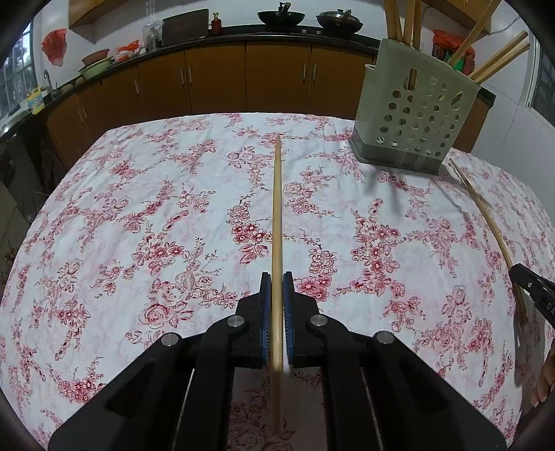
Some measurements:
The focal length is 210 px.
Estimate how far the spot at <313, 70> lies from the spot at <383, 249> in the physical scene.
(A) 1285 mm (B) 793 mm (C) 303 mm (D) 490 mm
(A)
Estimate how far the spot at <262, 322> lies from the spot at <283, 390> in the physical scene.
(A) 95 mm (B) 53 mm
(B)
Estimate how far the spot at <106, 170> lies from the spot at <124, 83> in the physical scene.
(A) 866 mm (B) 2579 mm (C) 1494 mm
(C)
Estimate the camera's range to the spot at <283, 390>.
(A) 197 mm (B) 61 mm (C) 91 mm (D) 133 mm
(C)
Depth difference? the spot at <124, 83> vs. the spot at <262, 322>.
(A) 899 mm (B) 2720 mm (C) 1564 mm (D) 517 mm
(A)
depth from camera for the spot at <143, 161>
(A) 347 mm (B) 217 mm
(B)
